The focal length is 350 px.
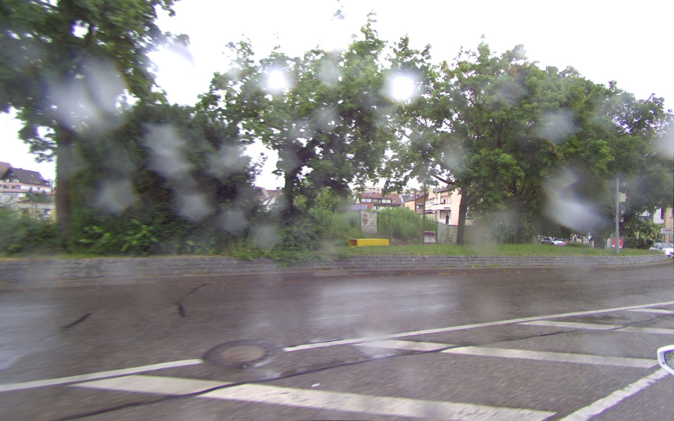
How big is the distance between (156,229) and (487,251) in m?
9.50

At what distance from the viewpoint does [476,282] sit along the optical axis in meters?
7.79

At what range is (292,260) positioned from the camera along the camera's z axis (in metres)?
8.41

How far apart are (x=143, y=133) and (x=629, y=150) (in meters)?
27.1

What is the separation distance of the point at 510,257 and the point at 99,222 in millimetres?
11521

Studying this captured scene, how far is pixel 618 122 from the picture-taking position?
28193 millimetres

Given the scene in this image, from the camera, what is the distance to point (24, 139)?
30.3ft

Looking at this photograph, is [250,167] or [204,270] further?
[250,167]

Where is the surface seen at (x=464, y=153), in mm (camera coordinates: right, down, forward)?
(4914, -2256, 13535)

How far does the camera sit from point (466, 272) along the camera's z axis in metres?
9.17

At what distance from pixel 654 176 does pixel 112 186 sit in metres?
30.1

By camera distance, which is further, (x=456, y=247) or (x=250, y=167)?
(x=456, y=247)

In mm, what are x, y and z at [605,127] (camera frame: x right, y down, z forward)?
(17236, -5335, 22441)

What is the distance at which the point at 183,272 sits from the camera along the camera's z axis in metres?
7.33

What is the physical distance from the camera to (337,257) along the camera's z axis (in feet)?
29.1

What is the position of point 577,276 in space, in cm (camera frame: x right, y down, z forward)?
(634, 164, 919)

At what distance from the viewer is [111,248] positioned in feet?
25.2

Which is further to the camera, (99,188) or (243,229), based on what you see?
(243,229)

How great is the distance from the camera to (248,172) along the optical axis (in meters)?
9.58

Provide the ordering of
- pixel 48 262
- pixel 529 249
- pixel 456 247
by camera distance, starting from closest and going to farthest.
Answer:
pixel 48 262, pixel 456 247, pixel 529 249

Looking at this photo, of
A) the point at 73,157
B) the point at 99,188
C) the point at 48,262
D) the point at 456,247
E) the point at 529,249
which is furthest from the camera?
the point at 529,249

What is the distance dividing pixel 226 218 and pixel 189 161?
169cm

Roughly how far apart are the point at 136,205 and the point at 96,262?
139cm
